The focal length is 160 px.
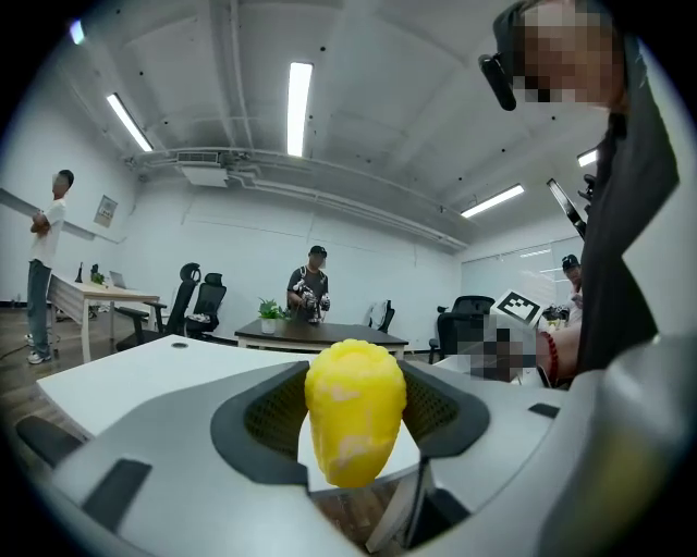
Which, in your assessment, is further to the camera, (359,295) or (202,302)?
(359,295)

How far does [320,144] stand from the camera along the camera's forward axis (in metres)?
2.56

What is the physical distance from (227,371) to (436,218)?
4.72 m

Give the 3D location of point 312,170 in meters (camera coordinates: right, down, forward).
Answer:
(-0.728, -2.025, 2.678)

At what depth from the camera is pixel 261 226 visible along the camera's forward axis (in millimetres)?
2864

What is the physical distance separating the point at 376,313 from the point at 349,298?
59.7cm

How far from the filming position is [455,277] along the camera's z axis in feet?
13.07

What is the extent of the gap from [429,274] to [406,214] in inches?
60.94

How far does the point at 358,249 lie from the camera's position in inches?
132.52

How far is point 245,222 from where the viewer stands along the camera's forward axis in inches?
109.33

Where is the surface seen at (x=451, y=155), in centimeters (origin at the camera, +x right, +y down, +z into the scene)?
(183.7, -229.4, 232.1)

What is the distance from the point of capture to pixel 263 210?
2.90 meters

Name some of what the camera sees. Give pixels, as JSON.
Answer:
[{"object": "corn cob", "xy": [354, 408]}]

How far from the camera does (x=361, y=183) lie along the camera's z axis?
10.814 ft

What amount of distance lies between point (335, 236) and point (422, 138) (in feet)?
7.96

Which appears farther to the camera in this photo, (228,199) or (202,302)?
(228,199)

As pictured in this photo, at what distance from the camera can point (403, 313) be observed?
11.301ft

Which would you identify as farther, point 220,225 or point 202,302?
point 220,225
